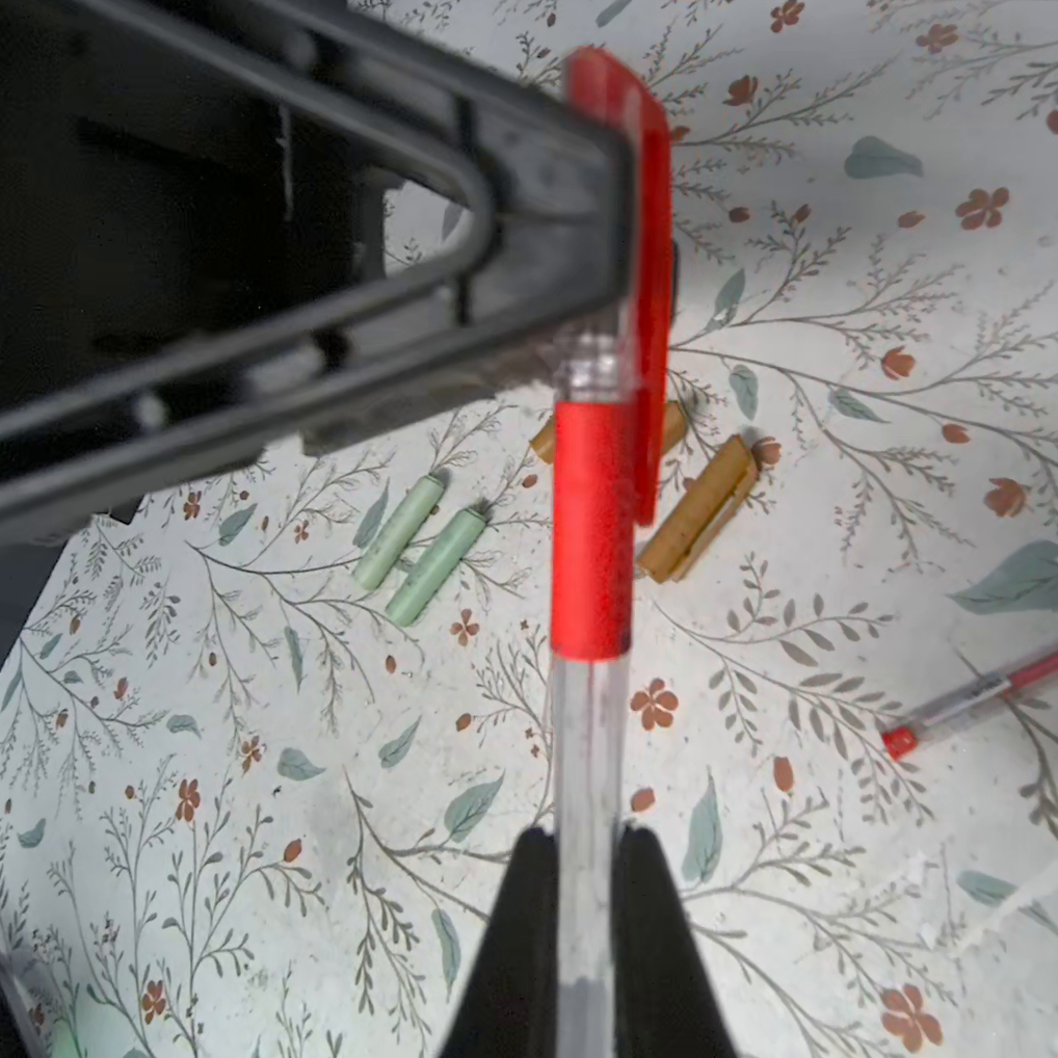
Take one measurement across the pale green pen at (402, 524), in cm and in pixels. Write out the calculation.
Physical size ≈ 5.8 cm
Edge pixels: (358, 587), (435, 478)
Size in the image = sqrt((435 - 358)^2 + (587 - 478)^2) = 133 px
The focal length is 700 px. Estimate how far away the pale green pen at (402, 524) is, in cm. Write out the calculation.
Distance = focal length * physical size / size in the image = 700 * 5.8 / 133 = 30.5 cm
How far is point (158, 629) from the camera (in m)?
0.400
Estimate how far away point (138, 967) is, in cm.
32.1
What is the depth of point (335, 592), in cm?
34.1
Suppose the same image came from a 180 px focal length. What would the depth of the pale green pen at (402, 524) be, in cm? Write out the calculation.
Distance = focal length * physical size / size in the image = 180 * 5.8 / 133 = 7.8 cm
